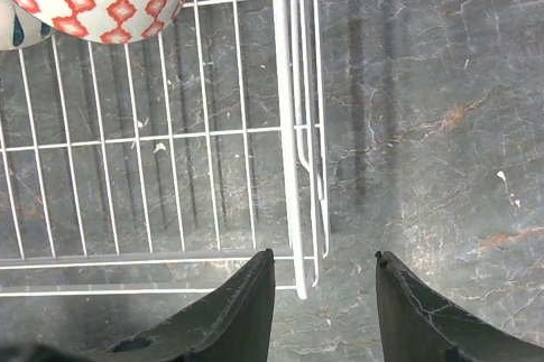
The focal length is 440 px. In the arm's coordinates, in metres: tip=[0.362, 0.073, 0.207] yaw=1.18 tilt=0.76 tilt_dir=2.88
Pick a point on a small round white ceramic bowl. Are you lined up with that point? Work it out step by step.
Small round white ceramic bowl: pixel (1, 27)
Spot straight below the gripper: (357, 204)
Offset right in the picture ~ -0.199 m
Offset up in the picture ~ 0.111 m
Picture right, in the arm's axes = (cos(yaw), sin(yaw)) = (cos(1.18), sin(1.18)) = (0.381, 0.925)
Picture up, in the arm's axes = (-sin(yaw), cos(yaw)) = (-0.925, 0.381)
Move = offset right * picture right + offset up * picture up = -0.199 * (0.381, 0.925) + 0.111 * (-0.925, 0.381) = (-0.178, -0.142) m
Target = tip + move = (0.362, 0.073) + (-0.178, -0.142) = (0.184, -0.069) m
Length of the move = sqrt((-0.178)**2 + (-0.142)**2) = 0.228 m
Lined up (within 0.02 m)? 0.228 >= 0.02, so no
